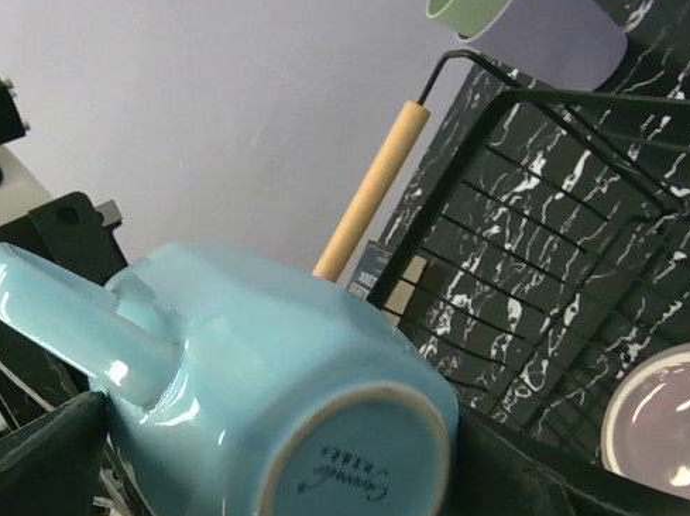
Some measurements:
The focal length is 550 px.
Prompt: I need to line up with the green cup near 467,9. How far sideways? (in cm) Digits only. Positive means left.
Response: -15.9

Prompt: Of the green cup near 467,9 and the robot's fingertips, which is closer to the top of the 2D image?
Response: the green cup near 467,9

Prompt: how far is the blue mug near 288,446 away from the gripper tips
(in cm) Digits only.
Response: 5.2

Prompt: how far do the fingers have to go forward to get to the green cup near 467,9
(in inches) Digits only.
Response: 15.7

